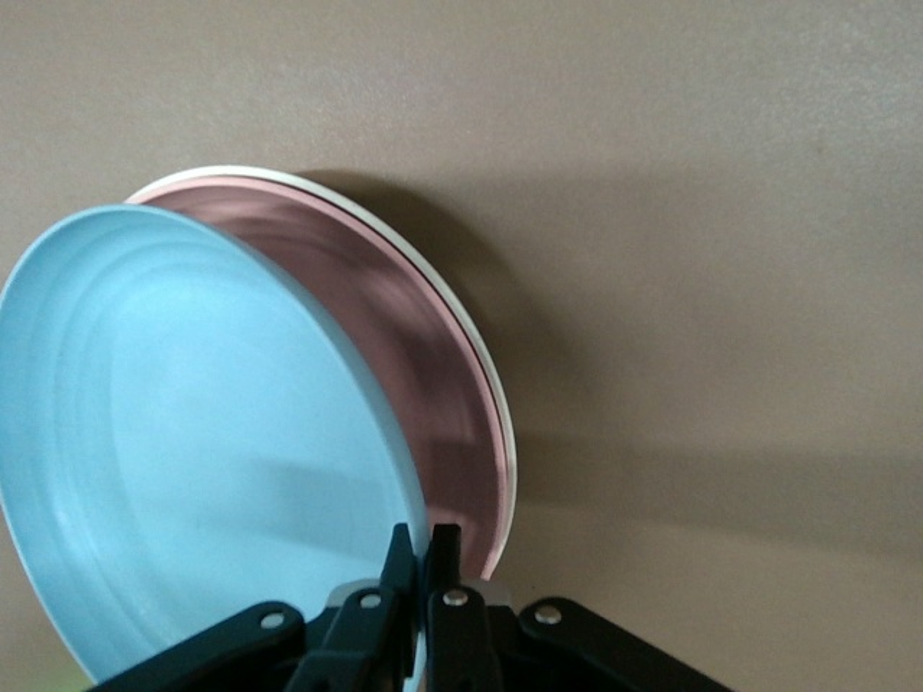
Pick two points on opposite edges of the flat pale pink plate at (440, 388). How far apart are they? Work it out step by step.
True size ≈ 13.9 cm
Opposite edges: (217, 166), (515, 495)
Size in pixels = √((515 - 217)² + (495 - 166)²) = 444 px
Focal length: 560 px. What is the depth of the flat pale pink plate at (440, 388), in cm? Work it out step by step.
Depth = focal length · true size / size in pixels = 560 · 13.9 / 444 = 17.5 cm
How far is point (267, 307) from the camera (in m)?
0.16
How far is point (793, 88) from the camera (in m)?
0.15
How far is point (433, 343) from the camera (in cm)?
17.4
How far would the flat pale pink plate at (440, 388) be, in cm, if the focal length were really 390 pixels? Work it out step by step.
Depth = focal length · true size / size in pixels = 390 · 13.9 / 444 = 12.2 cm
